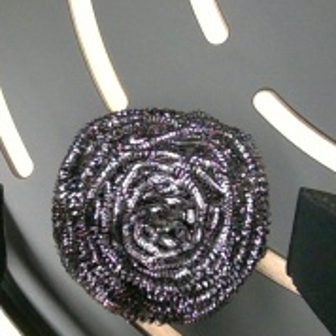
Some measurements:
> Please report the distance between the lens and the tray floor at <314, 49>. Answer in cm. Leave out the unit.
14.5
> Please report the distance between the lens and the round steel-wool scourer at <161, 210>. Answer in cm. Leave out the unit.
10.4
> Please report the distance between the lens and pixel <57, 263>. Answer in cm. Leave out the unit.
14.2
